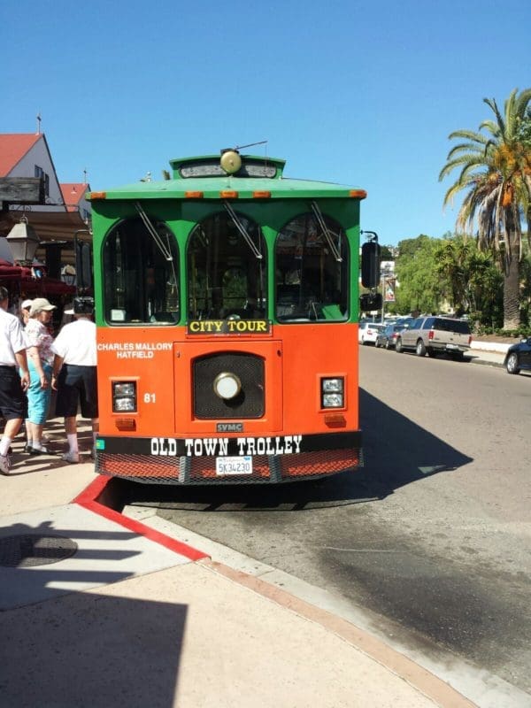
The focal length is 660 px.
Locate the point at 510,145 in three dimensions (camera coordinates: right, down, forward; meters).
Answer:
(10.34, -8.81, 27.86)

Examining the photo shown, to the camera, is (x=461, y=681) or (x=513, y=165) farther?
(x=513, y=165)

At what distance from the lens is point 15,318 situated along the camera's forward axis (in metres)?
6.76

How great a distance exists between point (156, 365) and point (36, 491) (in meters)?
1.71

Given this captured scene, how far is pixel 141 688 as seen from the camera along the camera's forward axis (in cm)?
314

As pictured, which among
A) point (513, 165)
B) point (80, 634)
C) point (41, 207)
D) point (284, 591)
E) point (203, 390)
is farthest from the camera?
point (513, 165)

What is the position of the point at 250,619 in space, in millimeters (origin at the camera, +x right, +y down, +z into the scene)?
(-85, 1547, 3850)

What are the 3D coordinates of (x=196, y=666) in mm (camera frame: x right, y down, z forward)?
(-354, 1592, 3355)

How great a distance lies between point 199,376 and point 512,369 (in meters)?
16.7

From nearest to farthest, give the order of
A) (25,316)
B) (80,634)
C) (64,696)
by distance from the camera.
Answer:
(64,696), (80,634), (25,316)

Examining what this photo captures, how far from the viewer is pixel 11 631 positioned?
11.9ft

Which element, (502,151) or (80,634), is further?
(502,151)

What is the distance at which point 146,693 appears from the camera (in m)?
3.10

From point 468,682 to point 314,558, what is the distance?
1858mm

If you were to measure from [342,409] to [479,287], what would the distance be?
35.1m

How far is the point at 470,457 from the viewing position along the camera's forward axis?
8797mm

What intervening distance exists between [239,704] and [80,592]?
4.86 ft

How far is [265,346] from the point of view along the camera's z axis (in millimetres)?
5988

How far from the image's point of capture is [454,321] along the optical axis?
26734mm

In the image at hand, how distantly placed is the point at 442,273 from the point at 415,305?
23.1 meters

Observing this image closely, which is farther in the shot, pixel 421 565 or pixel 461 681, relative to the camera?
pixel 421 565

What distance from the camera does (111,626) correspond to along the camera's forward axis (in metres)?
3.71

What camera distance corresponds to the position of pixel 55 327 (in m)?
19.0
